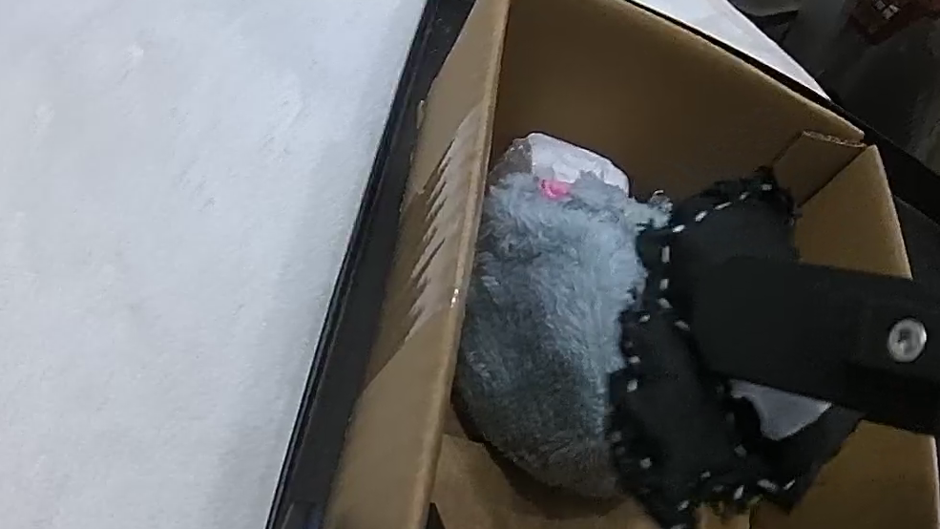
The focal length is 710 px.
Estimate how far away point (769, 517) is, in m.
0.203
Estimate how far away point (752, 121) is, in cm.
20.3
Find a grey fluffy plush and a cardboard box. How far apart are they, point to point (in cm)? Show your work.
Grey fluffy plush: pixel (557, 271), depth ~ 17.5 cm
Cardboard box: pixel (685, 112), depth ~ 20.9 cm
Offset in the image plane ~ 8.2 cm
Depth offset = 20.9 - 17.5 = 3.4 cm
Distance = sqrt(offset in the image plane**2 + depth offset**2) = sqrt(8.2**2 + 3.4**2) = 8.9 cm
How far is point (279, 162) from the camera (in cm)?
25.0
